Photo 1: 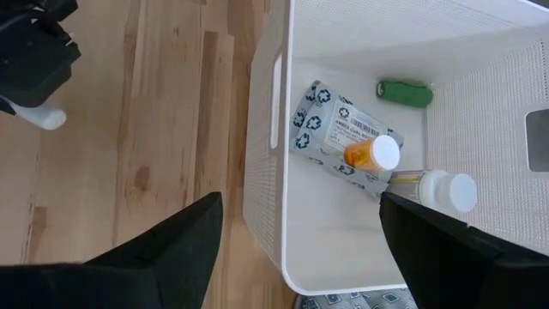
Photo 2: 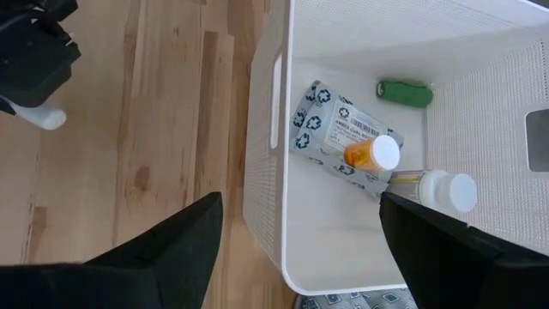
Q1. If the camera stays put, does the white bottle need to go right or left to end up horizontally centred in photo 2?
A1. left

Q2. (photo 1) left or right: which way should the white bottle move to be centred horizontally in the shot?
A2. left

